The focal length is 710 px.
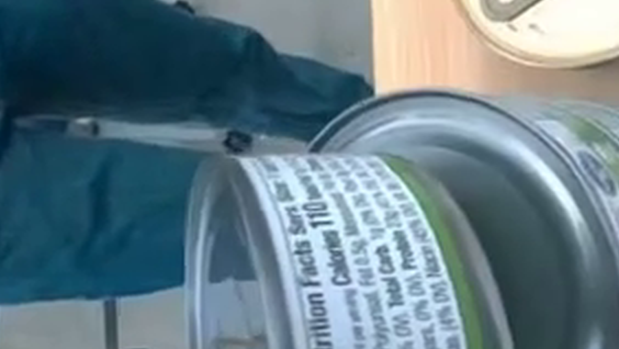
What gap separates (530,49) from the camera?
22.4 centimetres

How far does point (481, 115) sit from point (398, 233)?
0.04 meters

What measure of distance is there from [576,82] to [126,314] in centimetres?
183.8

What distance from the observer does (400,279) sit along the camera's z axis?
91mm

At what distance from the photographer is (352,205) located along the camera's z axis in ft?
0.32

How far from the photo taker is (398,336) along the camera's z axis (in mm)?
87

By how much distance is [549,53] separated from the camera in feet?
0.72

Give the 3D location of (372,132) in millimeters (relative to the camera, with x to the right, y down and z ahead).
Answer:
(12, -8, 143)

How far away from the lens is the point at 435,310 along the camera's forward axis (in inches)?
3.54

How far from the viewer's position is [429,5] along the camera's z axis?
0.947 feet

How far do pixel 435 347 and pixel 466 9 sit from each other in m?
0.17

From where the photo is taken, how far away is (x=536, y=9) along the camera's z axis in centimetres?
22.3

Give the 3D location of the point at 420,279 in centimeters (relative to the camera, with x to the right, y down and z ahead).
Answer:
(1.4, 1.4, 9.1)

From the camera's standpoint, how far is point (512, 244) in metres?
0.12

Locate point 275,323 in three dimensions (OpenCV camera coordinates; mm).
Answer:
(-4, 18, 86)
